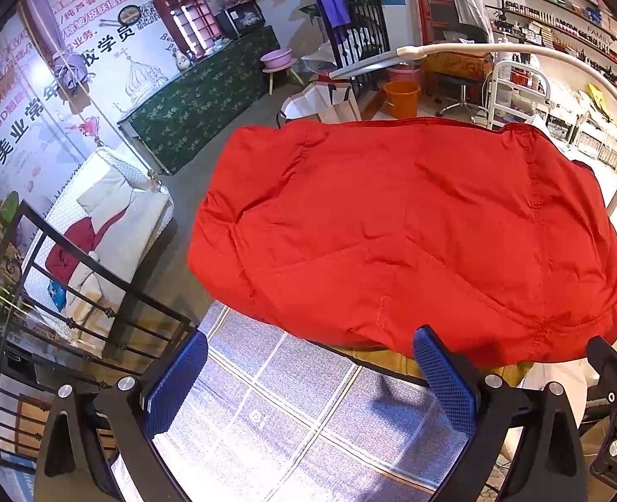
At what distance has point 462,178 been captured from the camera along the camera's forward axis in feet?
0.582

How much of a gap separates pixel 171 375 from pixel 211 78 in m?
2.484

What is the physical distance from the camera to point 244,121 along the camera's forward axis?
2073 mm

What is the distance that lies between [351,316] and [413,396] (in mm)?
267

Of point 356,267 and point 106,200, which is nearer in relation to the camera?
point 356,267

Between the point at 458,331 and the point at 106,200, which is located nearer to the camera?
the point at 458,331

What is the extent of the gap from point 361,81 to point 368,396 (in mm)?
2070

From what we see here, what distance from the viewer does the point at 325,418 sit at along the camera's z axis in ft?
1.195

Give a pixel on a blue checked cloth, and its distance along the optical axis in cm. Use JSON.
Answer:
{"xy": [294, 425], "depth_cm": 37.1}

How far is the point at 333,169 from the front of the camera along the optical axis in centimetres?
24.6

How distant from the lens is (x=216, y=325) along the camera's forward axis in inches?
20.92

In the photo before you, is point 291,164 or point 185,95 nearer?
point 291,164

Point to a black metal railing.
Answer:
(81,291)

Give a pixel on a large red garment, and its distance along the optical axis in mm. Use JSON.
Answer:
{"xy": [407, 232], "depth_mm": 188}

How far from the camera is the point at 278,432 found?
0.371 meters

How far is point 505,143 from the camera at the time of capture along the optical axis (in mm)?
165

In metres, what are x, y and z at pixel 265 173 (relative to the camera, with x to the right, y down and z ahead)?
(-0.049, -0.088, 0.281)

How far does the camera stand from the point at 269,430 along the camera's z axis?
376mm

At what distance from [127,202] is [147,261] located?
40.1 centimetres

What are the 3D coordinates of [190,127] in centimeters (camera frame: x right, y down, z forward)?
(-101.8, -106.1, 185.8)
